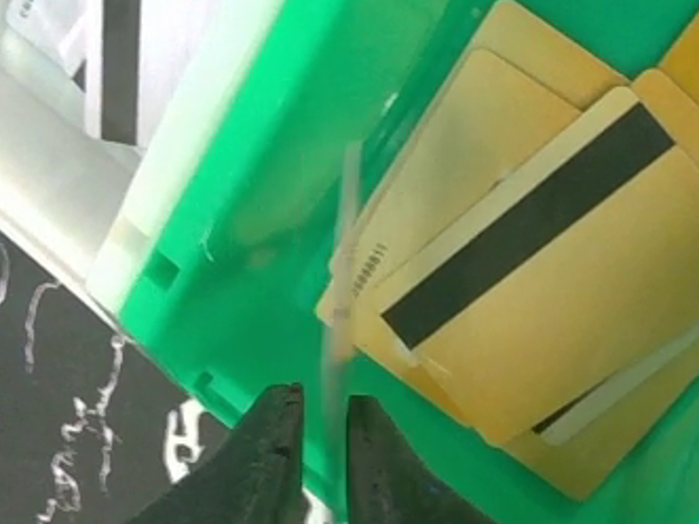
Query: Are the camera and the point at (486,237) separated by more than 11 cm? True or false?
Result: True.
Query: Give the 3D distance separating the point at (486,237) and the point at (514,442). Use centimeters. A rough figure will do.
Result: ~6 cm
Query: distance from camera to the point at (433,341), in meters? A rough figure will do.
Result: It's 0.24 m away.
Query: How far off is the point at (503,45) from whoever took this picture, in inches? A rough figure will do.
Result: Approximately 9 in.
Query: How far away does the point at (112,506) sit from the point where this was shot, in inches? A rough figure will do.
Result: The depth is 12 in.
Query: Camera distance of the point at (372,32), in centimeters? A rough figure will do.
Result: It's 18 cm away.
